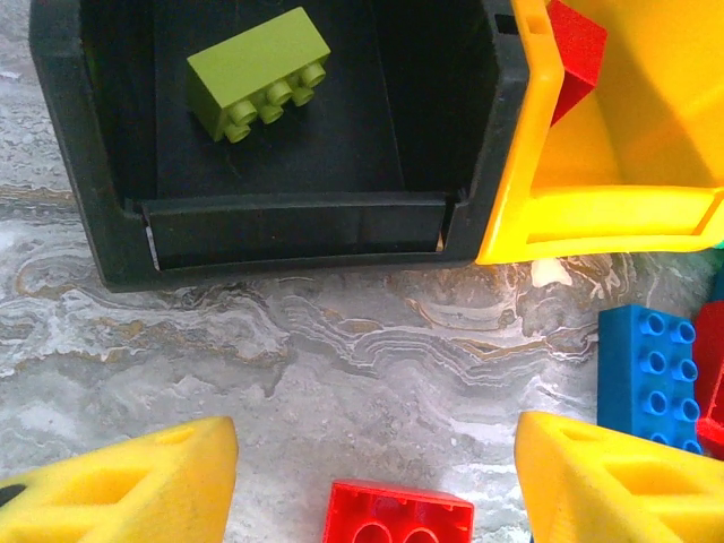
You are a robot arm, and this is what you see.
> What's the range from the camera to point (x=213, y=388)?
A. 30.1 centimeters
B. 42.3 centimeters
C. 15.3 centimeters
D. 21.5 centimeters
C. 15.3 centimeters
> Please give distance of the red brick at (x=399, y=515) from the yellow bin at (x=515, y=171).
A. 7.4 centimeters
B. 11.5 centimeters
B. 11.5 centimeters
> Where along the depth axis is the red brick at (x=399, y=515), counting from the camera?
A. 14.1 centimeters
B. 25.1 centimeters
A. 14.1 centimeters
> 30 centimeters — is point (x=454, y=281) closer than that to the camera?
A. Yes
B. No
A. Yes
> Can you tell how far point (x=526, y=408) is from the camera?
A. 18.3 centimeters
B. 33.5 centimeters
A. 18.3 centimeters
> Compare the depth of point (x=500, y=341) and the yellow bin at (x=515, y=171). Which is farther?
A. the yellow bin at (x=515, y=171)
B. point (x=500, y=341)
B. point (x=500, y=341)
